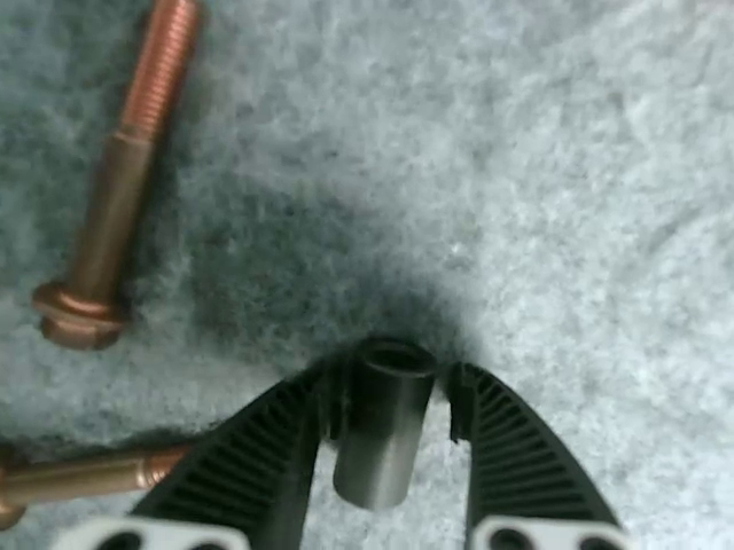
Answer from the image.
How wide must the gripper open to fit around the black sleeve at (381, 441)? 16 millimeters
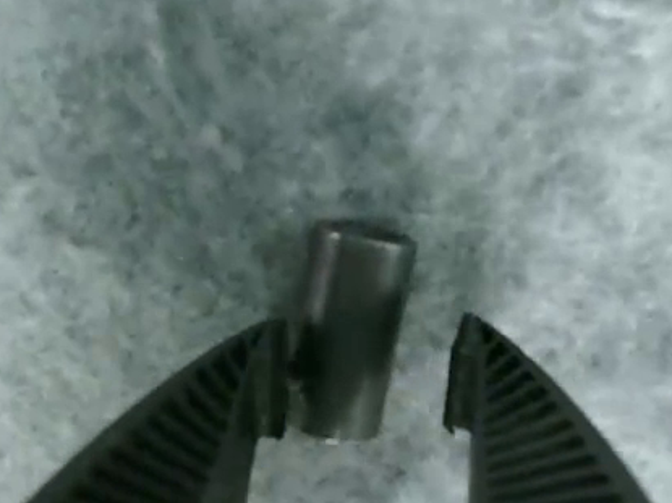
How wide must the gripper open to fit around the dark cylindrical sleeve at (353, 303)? 17 millimeters
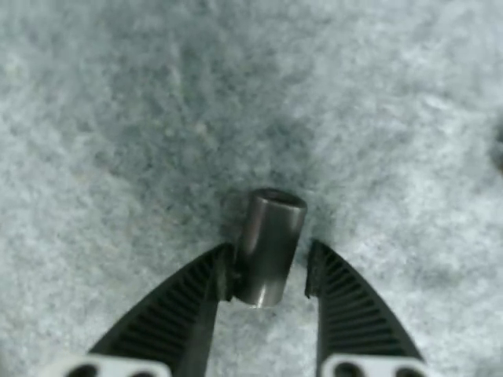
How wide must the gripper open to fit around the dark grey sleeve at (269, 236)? 17 millimeters
